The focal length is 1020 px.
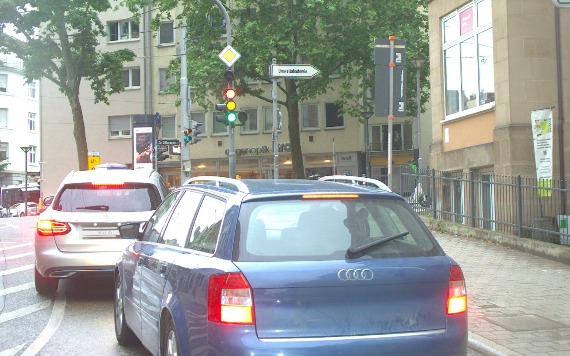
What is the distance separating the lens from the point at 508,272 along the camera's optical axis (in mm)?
13497

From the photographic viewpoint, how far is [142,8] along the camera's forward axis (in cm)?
5658

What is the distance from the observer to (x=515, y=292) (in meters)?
11.3

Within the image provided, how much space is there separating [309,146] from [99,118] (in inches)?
763

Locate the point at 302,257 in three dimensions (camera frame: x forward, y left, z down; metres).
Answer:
(5.52, -0.10, 0.45)

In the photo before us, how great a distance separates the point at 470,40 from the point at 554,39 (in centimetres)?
243

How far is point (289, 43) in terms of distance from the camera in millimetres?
50347

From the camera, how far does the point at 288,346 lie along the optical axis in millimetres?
5335

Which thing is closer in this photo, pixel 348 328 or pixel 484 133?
pixel 348 328

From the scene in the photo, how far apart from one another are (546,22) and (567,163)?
250 centimetres

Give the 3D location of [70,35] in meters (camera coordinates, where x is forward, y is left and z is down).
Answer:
(53.10, 11.10, -7.20)

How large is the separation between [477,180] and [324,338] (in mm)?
14832

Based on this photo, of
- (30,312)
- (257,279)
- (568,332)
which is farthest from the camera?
(30,312)

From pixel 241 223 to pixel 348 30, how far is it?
1636 inches

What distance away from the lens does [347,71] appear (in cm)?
5150

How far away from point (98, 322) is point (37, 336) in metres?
1.93

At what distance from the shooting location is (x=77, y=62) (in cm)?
5306

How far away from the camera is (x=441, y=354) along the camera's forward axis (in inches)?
216

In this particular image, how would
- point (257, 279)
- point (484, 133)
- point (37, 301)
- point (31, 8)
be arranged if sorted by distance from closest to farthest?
point (257, 279) → point (37, 301) → point (484, 133) → point (31, 8)

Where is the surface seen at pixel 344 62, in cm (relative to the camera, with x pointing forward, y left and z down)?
(4704, -286, -517)

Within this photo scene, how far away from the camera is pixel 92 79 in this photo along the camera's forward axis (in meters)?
64.9

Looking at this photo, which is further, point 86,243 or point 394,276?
point 86,243

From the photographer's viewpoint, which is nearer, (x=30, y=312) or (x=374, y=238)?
(x=374, y=238)
